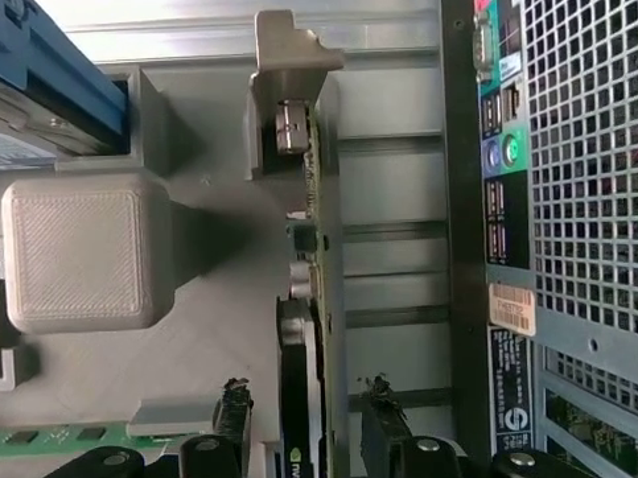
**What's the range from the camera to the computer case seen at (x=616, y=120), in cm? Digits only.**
14.8

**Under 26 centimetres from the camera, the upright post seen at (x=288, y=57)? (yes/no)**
Yes.

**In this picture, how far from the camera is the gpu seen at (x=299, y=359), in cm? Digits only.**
16.0

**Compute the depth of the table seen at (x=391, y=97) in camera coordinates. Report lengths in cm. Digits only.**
24.4

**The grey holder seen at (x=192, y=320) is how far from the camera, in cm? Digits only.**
23.2

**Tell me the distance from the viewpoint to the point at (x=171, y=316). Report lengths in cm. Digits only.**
23.0

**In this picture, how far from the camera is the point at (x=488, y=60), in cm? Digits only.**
21.5

